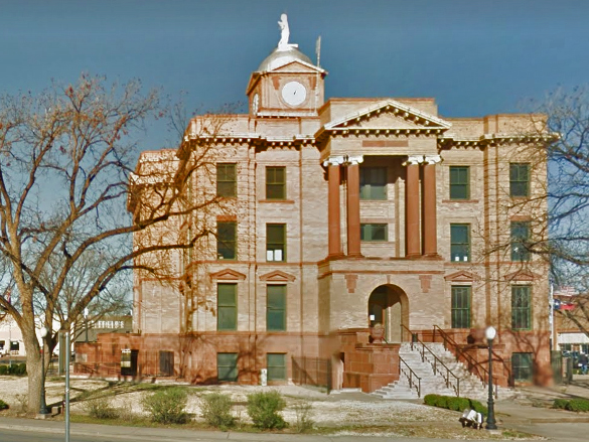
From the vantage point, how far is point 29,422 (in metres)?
32.2

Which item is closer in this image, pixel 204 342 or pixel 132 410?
pixel 132 410

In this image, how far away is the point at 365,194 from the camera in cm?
5229

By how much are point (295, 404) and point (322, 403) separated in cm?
312

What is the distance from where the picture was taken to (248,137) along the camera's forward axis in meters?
51.4

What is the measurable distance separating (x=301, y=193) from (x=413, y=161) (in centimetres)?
699

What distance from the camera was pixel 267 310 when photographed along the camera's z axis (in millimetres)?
52476

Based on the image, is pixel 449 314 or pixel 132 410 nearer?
pixel 132 410

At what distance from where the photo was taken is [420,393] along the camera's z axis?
4066 centimetres

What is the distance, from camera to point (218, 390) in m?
45.2

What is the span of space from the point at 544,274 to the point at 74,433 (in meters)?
27.7

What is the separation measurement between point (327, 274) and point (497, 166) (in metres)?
11.2

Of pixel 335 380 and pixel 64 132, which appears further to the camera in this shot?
pixel 335 380

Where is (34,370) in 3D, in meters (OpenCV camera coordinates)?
(-9.48, 5.44, 34.40)

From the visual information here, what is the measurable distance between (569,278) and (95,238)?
1723 centimetres

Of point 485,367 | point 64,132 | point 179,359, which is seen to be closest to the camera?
point 64,132

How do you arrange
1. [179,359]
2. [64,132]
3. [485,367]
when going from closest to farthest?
[64,132] < [485,367] < [179,359]

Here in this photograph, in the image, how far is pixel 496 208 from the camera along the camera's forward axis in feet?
166

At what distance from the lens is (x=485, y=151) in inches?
2053

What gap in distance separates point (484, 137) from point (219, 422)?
2721 cm

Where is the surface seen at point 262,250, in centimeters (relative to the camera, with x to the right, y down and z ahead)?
(-181, 165, 5258)

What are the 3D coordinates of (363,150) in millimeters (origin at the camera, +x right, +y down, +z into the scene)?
(3703, -3758, 49517)

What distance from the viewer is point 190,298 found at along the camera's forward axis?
2071 inches
